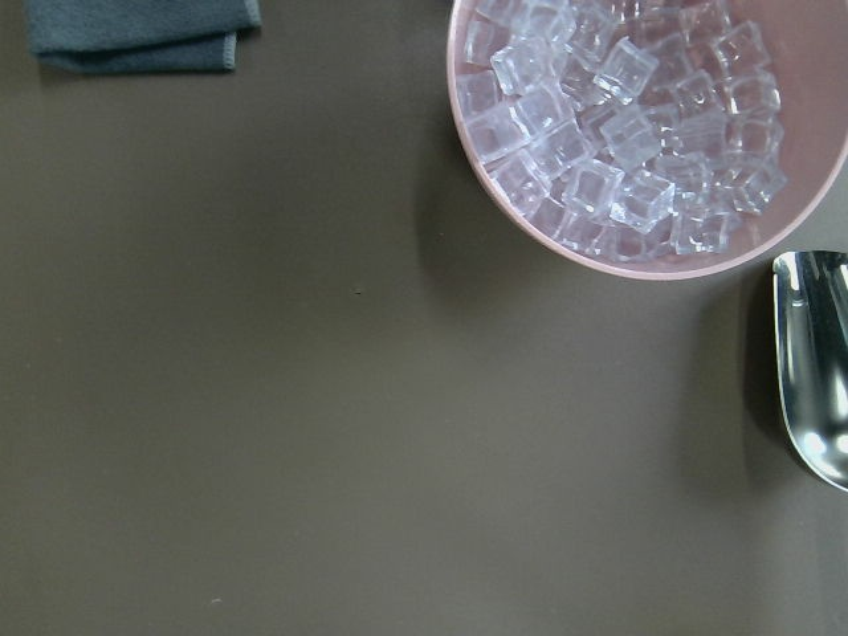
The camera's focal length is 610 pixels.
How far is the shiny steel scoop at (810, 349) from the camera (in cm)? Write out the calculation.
True size ~ 13.3 cm
Edge pixels: (810, 252), (810, 468)
Size in the image = 468 - 252 = 216 px
Depth = focal length * true size / size in the image = 610 * 13.3 / 216 = 37.6 cm
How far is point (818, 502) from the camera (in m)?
0.394
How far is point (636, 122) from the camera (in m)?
0.323
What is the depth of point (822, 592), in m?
0.396
